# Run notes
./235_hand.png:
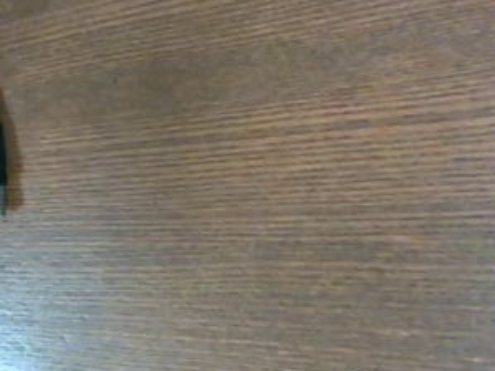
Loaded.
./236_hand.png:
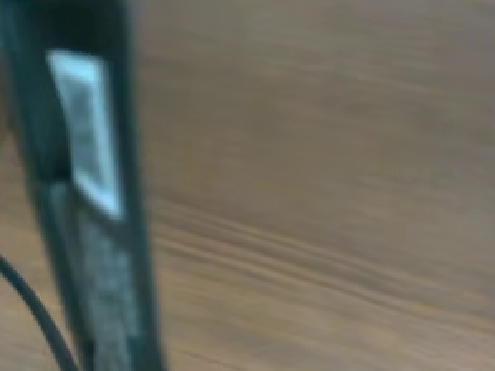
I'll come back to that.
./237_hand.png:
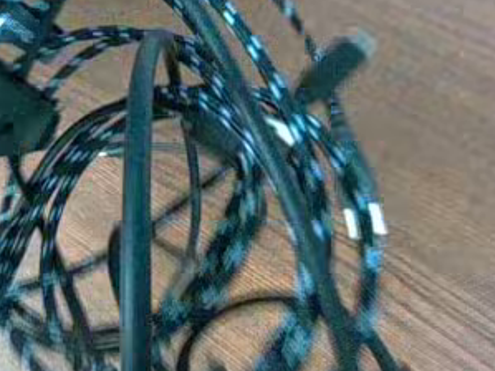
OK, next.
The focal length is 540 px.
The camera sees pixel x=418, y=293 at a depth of 0.32 metres.
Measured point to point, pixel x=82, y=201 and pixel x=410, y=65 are 0.22 metres apart.
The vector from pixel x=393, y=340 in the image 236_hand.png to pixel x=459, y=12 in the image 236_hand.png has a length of 0.28 metres.
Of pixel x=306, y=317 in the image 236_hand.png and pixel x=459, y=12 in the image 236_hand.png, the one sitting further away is pixel x=459, y=12 in the image 236_hand.png.
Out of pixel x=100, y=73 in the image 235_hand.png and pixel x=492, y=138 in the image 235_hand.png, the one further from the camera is pixel x=100, y=73 in the image 235_hand.png.
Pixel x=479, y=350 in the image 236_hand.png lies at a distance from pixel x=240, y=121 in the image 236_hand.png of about 0.24 metres.
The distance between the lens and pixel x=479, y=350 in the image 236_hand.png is 0.40 metres.
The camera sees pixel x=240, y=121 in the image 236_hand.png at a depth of 0.45 metres.
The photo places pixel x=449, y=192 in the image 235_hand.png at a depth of 0.17 metres.
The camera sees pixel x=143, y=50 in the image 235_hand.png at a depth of 0.19 metres.
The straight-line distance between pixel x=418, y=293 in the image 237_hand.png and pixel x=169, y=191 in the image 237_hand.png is 0.16 metres.
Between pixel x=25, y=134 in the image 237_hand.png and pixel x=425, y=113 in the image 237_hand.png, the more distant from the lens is pixel x=425, y=113 in the image 237_hand.png.
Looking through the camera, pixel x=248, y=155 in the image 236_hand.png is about 0.44 metres away.
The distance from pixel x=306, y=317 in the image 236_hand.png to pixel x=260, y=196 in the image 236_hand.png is 0.10 metres.
